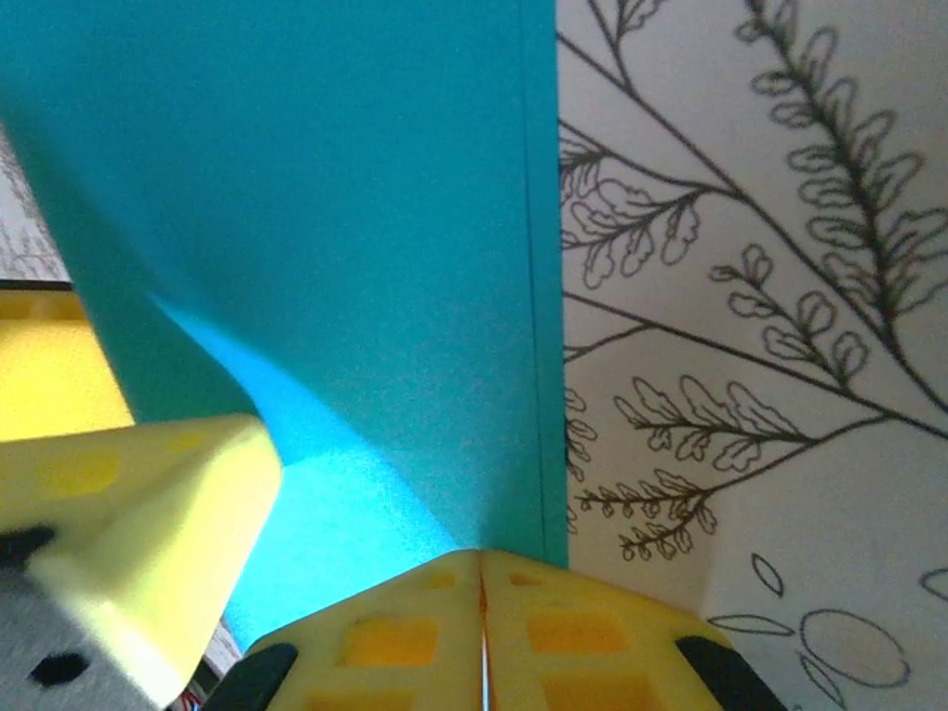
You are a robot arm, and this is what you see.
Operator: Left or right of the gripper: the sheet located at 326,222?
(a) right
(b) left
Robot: (b) left
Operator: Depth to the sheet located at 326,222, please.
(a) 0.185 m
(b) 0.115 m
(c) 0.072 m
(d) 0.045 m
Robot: (c) 0.072 m
